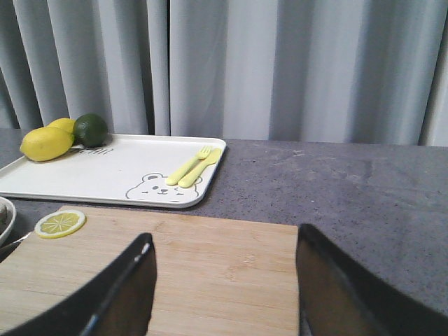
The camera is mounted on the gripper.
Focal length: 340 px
Measured left/right from the fingertips, the round white plate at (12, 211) sits 274mm left.
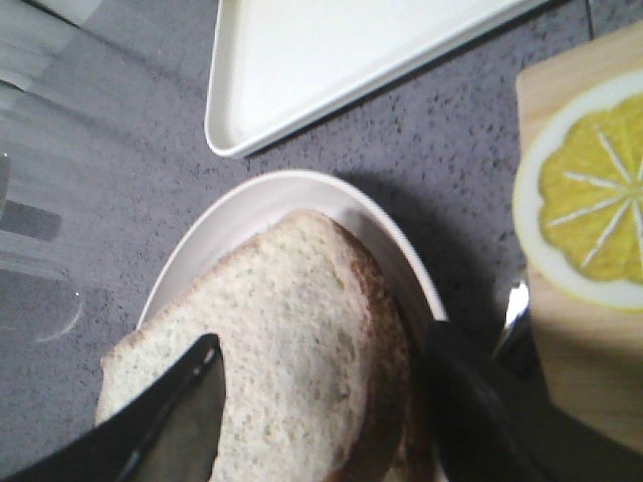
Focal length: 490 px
Measured left/right from the fingertips, the bread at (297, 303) sits 10mm left.
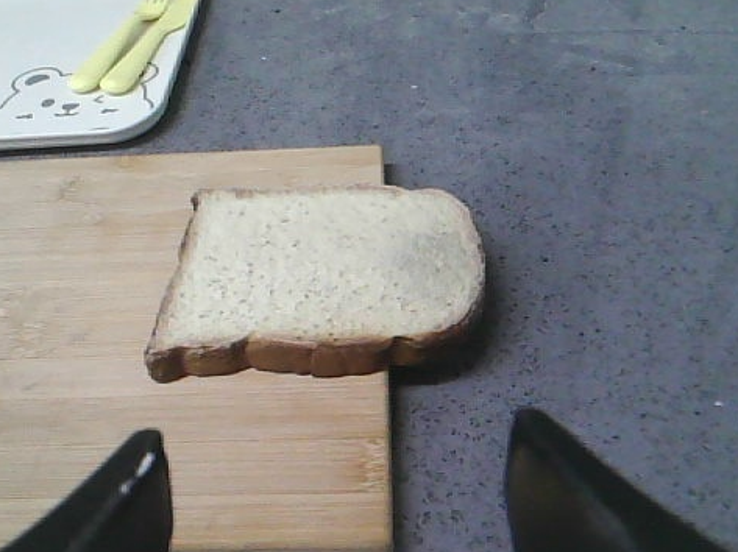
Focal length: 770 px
Measured left/right from the fingertips, the bread sits 8mm left.
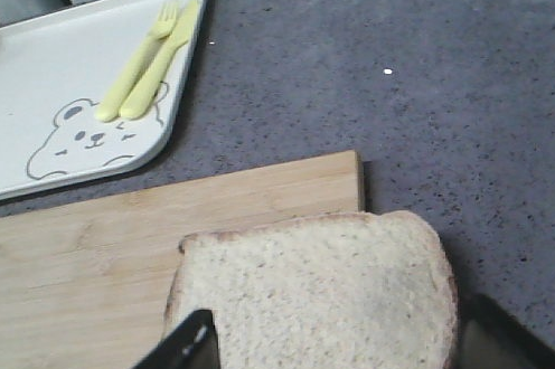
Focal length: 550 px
Measured left/right from the fingertips, the bread sits 4mm left.
